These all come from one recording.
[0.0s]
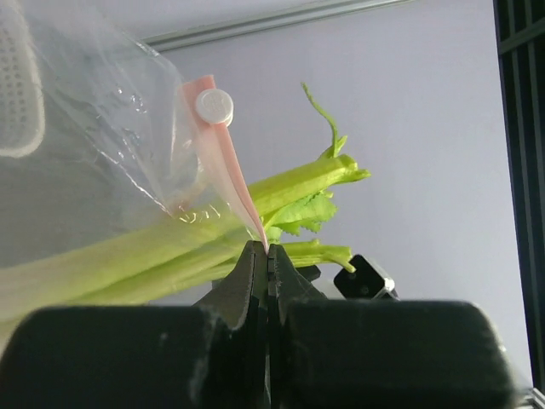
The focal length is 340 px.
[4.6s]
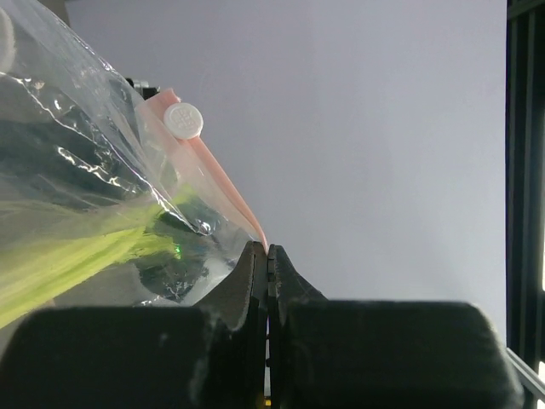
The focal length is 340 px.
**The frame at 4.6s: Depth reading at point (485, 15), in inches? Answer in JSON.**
{"value_in": 28.2}

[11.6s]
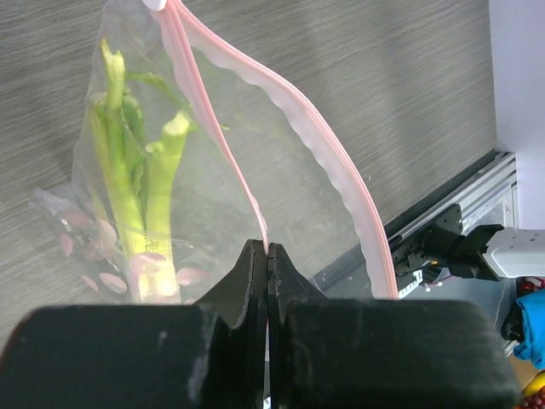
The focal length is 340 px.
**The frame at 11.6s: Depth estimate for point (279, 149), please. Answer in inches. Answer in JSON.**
{"value_in": 17.7}

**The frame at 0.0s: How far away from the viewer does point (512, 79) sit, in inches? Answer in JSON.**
{"value_in": 85.2}

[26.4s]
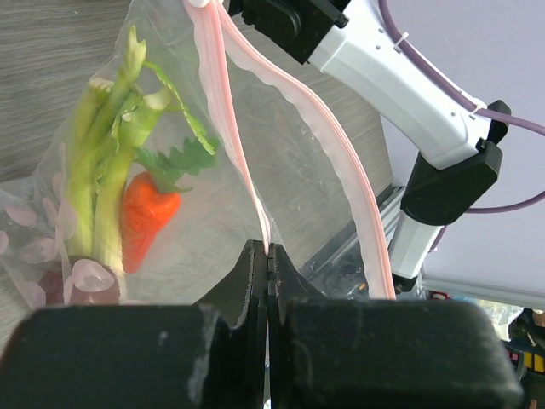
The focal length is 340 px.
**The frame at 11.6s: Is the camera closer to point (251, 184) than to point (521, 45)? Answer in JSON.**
{"value": true}

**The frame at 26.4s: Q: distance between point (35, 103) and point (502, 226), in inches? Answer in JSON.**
{"value_in": 35.2}

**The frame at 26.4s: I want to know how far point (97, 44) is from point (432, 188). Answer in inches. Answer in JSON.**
{"value_in": 15.4}

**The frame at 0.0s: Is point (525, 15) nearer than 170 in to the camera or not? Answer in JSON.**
{"value": true}

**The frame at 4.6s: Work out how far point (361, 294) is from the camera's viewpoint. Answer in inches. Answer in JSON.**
{"value_in": 33.6}

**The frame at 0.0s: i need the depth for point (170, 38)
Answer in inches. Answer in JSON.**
{"value_in": 29.5}

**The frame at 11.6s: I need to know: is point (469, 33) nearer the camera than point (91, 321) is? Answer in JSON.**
{"value": false}

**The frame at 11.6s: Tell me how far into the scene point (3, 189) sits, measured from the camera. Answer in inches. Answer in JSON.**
{"value_in": 12.4}

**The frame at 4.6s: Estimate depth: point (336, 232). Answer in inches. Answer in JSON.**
{"value_in": 32.1}

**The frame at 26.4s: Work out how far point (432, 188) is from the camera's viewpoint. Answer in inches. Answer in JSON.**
{"value_in": 13.8}

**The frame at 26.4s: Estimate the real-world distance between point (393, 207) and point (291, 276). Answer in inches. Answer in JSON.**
{"value_in": 31.1}

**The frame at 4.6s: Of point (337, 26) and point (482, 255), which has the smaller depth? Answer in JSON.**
{"value": "point (337, 26)"}

